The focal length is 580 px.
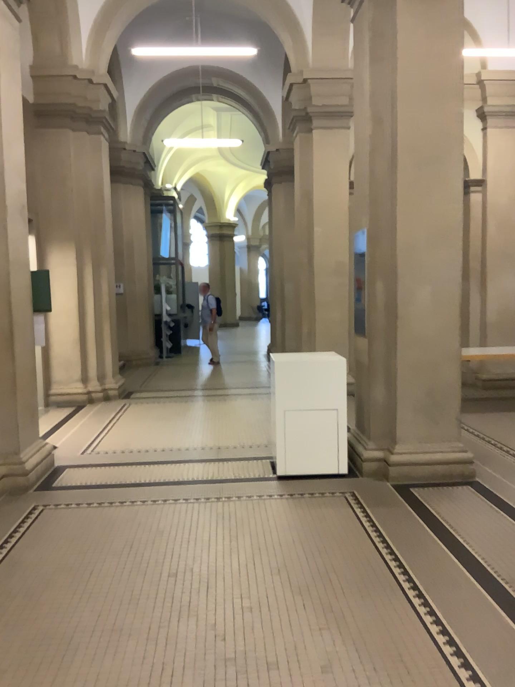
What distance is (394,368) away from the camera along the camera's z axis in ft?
15.7

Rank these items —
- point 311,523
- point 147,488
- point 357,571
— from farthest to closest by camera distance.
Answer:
point 147,488 > point 311,523 > point 357,571

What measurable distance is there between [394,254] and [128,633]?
3.33 m

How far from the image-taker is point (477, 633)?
2.59 meters

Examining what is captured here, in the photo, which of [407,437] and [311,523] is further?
[407,437]

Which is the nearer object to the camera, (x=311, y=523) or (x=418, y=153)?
(x=311, y=523)

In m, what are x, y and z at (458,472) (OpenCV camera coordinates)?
(1.64, 1.11, 4.67)

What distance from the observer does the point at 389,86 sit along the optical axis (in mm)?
4621

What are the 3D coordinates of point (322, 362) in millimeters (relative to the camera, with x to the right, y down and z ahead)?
(546, 220, 4801)

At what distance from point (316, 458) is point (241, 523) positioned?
3.61 ft

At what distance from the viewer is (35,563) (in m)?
3.33

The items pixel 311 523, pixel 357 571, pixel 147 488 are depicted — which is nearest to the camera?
pixel 357 571

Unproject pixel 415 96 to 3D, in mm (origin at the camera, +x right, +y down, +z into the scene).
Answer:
(1270, -1906, 4586)

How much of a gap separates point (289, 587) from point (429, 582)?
0.74m

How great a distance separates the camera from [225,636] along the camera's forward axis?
8.55 ft

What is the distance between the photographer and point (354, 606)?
2830mm

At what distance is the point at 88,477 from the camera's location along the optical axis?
4.77 m

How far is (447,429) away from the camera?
4758 millimetres

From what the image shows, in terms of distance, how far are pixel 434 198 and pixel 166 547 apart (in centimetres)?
328

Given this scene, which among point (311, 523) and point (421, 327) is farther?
point (421, 327)

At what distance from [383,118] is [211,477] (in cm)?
328

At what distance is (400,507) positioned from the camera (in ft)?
13.5

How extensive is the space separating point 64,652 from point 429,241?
3.74 m
